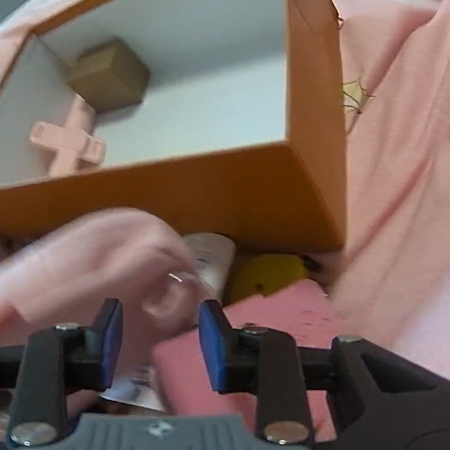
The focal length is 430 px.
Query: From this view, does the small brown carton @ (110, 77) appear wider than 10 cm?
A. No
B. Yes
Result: A.
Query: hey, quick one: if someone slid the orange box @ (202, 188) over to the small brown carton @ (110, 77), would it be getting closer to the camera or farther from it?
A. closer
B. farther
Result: B.
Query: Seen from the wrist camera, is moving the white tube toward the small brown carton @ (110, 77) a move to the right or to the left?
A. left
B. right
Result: A.
